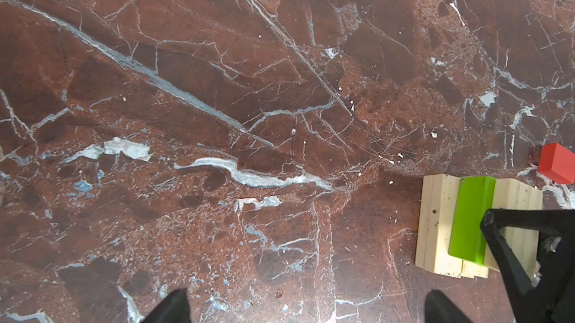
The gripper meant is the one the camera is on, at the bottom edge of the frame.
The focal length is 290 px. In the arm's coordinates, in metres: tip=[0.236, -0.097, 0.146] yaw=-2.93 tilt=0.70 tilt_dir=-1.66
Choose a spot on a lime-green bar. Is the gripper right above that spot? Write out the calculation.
Lime-green bar: at (467, 243)
Where the gripper would land: (263, 250)
Gap right in the picture: about 0.145 m
Gap up in the picture: about 0.006 m
Picture right, in the arm's axes = (cos(yaw), sin(yaw)) = (cos(-2.93), sin(-2.93)) = (-0.978, -0.210)
Picture up, in the arm's axes = (-sin(yaw), cos(yaw)) = (0.210, -0.978)
Move = gap right * picture right + gap up * picture up = 0.145 * (-0.978, -0.210) + 0.006 * (0.210, -0.978) = (-0.141, -0.036) m
Target = tip + move = (0.236, -0.097) + (-0.141, -0.036) = (0.095, -0.133) m
Length of the move = sqrt((-0.141)^2 + (-0.036)^2) = 0.146 m
Lined up (within 0.02 m)? 0.146 >= 0.02, so no
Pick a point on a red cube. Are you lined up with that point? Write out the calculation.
Red cube: at (558, 160)
Where the gripper would land: (263, 250)
Gap right in the picture: about 0.294 m
Gap up in the picture: about 0.073 m
Picture right, in the arm's axes = (cos(yaw), sin(yaw)) = (cos(-2.93), sin(-2.93)) = (-0.978, -0.210)
Picture up, in the arm's axes = (-sin(yaw), cos(yaw)) = (0.210, -0.978)
Move = gap right * picture right + gap up * picture up = 0.294 * (-0.978, -0.210) + 0.073 * (0.210, -0.978) = (-0.272, -0.133) m
Target = tip + move = (0.236, -0.097) + (-0.272, -0.133) = (-0.036, -0.230) m
Length of the move = sqrt((-0.272)^2 + (-0.133)^2) = 0.303 m
Lined up (within 0.02 m)? 0.303 >= 0.02, so no
